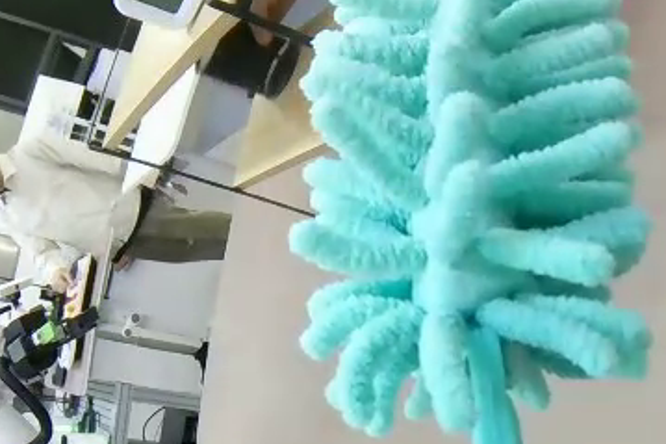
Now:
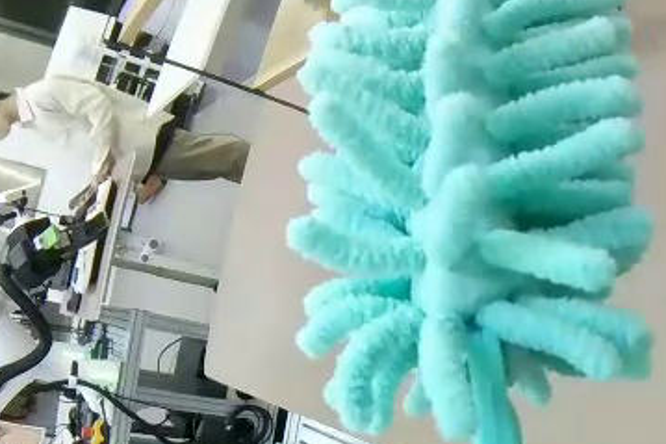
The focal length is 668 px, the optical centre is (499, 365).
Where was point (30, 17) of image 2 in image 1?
[0, 86]
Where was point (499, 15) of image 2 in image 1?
moved
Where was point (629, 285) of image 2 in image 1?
hidden
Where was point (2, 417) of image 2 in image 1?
out of view
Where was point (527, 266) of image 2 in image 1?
moved
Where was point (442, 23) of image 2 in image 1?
moved
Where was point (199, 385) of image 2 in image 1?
out of view
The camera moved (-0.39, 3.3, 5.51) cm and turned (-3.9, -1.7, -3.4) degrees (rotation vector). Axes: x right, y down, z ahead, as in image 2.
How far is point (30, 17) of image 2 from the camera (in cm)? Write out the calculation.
Match in image 1: (0, 86)
Lens distortion: too large to triangulate
Estimated depth ≈ 448.1 cm
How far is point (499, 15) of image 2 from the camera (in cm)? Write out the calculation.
Match in image 1: it moved, so can't triangulate
Estimated depth ≈ 14.0 cm
